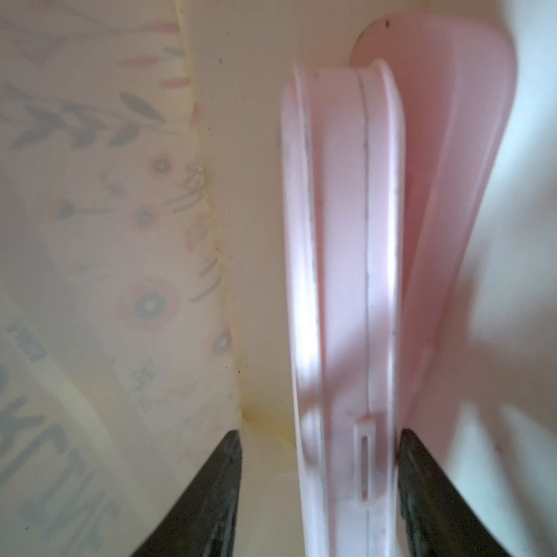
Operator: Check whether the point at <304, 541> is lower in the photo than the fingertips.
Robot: yes
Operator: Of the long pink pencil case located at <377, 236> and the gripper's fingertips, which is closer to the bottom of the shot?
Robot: the gripper's fingertips
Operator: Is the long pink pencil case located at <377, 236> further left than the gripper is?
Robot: no
